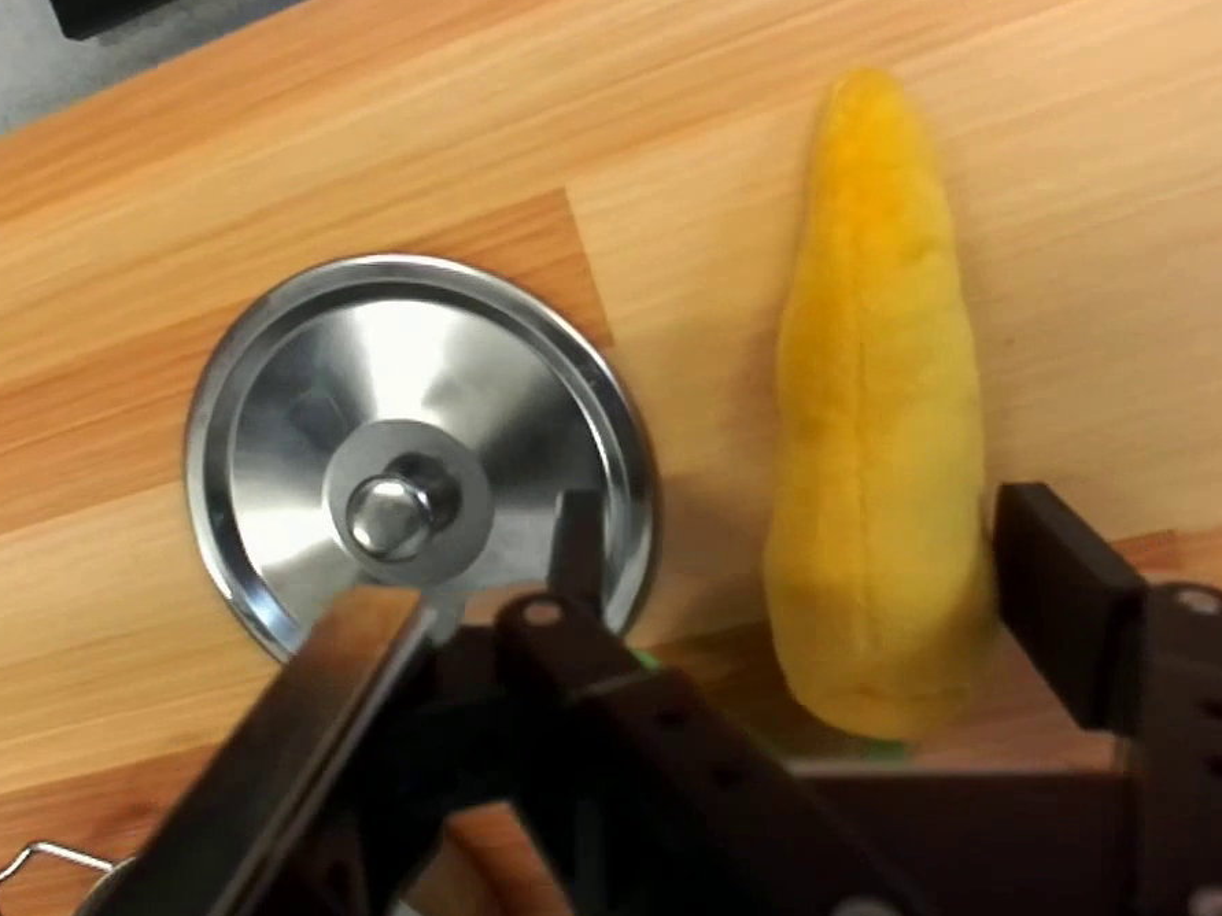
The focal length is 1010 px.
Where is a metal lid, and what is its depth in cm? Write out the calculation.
Pixel: (405, 412)
Edge pixels: (401, 255), (430, 595)
Apparent size = √((430 - 401)² + (595 - 255)²) = 341 px
Actual size ≈ 6.7 cm
Depth = focal length × actual size / apparent size = 1010 × 6.7 / 341 = 19.8 cm
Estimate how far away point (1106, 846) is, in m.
0.086
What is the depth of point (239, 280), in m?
0.197
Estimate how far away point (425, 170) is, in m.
0.185
